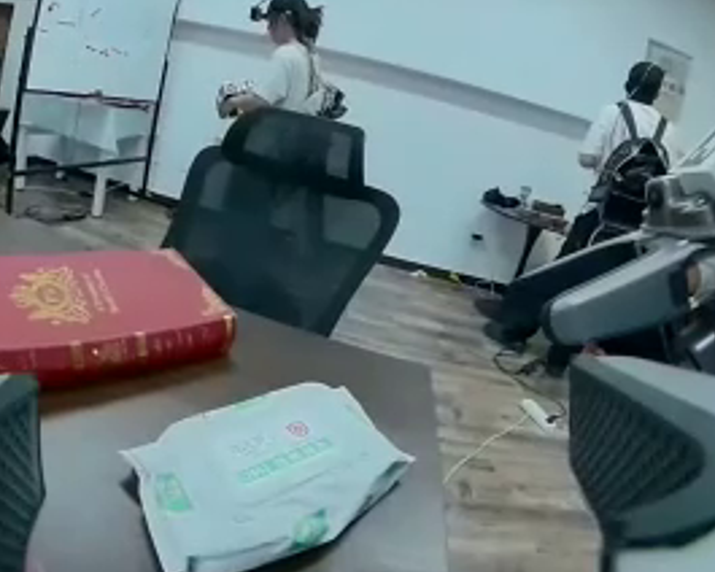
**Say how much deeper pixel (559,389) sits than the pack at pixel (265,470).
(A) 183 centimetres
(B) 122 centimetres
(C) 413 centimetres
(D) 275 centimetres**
A

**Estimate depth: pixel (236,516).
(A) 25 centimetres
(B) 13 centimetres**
A

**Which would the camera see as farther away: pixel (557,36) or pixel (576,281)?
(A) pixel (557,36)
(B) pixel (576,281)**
A

